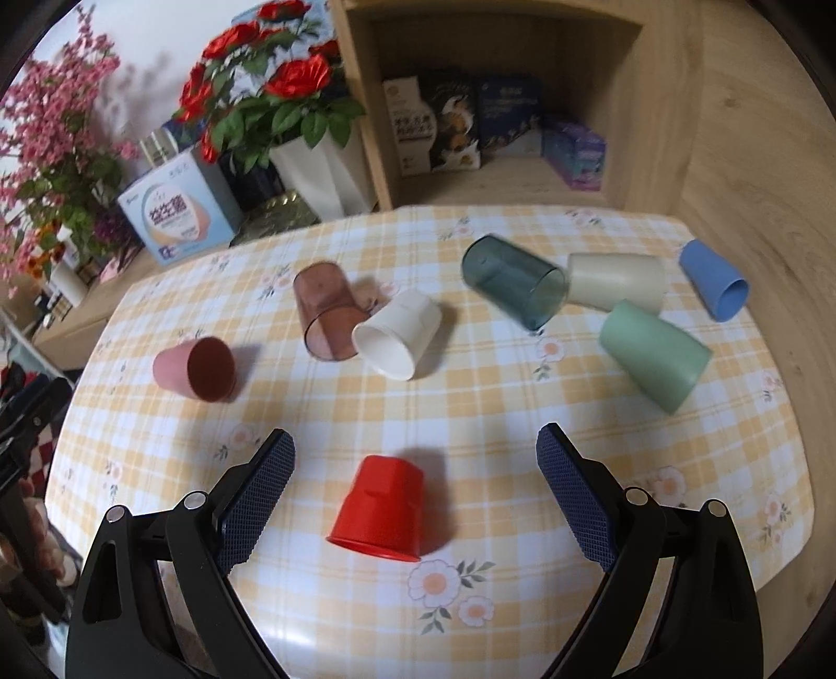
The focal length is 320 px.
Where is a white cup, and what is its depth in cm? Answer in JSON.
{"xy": [405, 328], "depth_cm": 26.6}
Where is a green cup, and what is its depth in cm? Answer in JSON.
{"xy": [663, 359], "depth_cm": 21.2}
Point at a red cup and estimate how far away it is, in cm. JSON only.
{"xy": [379, 519], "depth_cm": 17.4}
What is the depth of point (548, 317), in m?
0.31
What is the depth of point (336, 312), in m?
0.28
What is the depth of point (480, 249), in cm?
30.7
